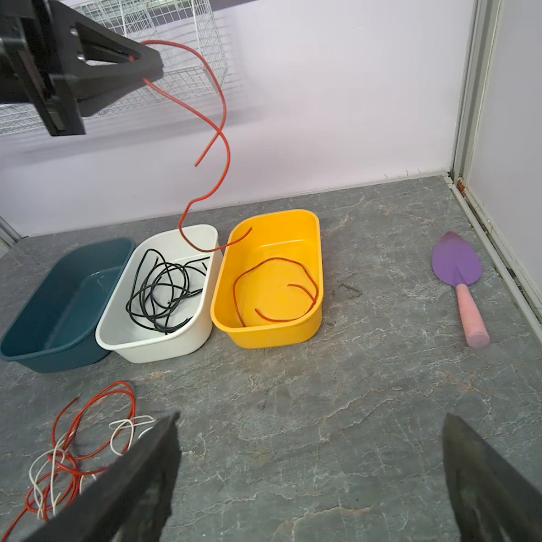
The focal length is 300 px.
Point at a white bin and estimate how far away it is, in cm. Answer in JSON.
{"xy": [143, 345], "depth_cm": 41.6}
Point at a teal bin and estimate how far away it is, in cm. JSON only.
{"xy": [47, 339], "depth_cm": 53.1}
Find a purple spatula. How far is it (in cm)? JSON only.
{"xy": [456, 266], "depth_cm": 47.8}
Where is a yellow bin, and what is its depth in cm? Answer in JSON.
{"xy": [276, 288], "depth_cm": 52.1}
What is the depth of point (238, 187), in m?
0.754
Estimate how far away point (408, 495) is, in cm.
30.4
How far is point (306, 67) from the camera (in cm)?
59.0
